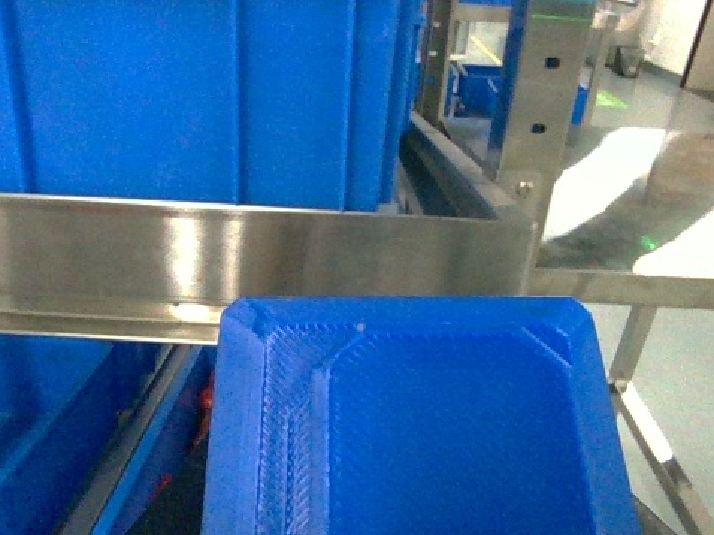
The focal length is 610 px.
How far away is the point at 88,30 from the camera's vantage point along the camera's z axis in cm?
33.9

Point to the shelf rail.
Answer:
(196, 259)

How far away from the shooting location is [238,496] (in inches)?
2.38

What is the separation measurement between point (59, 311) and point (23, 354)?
0.714 m

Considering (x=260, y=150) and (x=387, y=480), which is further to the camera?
(x=260, y=150)

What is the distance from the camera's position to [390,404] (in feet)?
0.207

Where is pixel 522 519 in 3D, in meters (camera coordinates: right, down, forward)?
(0.017, 0.026, 0.060)

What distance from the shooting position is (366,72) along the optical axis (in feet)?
1.151

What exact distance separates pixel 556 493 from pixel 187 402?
913mm

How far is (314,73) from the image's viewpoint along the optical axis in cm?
34.9

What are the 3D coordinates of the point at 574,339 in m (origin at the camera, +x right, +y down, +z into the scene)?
(0.024, 0.008, 0.066)

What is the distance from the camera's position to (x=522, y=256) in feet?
1.266

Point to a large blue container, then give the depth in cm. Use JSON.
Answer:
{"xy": [135, 66], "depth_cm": 34.6}

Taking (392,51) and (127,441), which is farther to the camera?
(127,441)

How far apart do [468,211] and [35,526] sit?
69.0 centimetres

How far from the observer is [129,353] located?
106.3 cm

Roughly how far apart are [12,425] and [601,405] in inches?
45.48

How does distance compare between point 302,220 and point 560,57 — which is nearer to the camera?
point 302,220

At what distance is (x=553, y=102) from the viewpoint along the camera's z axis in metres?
0.473
